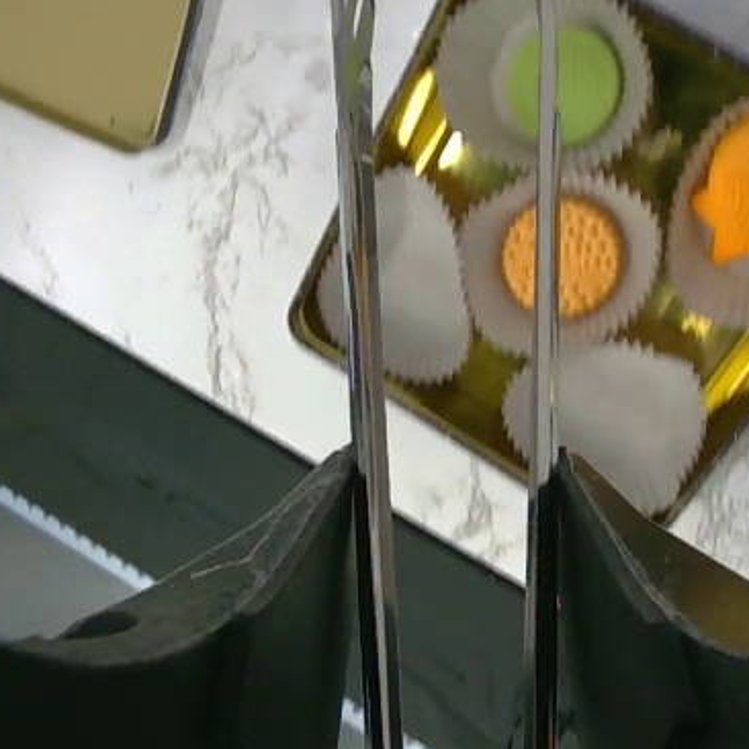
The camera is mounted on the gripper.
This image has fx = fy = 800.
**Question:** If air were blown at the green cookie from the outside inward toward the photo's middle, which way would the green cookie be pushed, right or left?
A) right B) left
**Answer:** B

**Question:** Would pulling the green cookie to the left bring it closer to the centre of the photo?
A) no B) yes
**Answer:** B

